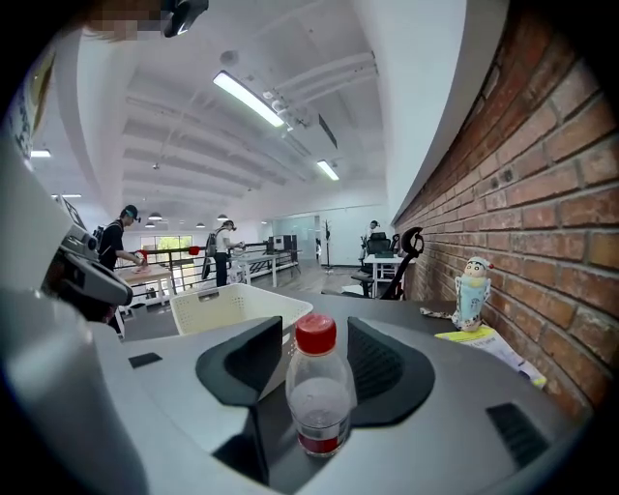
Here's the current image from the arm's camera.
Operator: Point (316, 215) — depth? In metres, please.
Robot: ~5.504 metres
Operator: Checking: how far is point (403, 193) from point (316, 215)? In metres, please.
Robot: ~4.328 metres
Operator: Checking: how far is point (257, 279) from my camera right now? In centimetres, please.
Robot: ~404.8 centimetres
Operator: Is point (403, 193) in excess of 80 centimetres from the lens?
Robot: Yes
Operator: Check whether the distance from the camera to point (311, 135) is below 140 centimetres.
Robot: No
